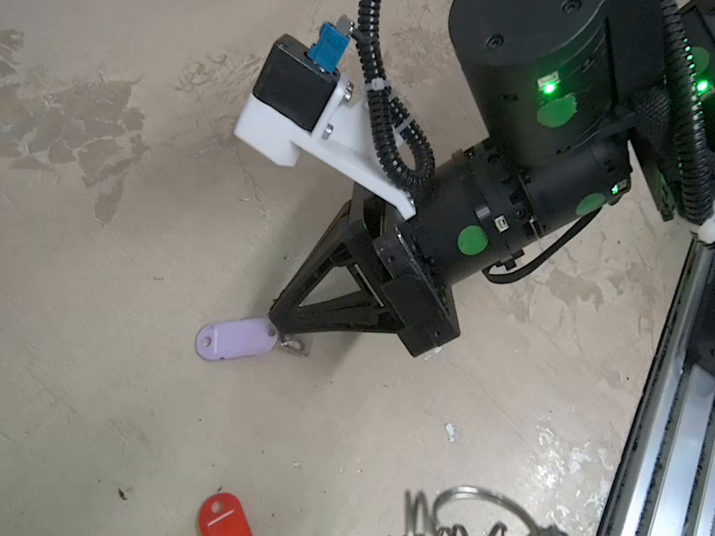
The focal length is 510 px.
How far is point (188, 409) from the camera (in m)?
0.291
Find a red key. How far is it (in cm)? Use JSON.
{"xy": [226, 531], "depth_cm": 27.0}
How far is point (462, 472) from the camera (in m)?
0.316
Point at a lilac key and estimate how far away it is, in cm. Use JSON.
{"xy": [236, 337], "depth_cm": 31.3}
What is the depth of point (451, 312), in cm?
26.1
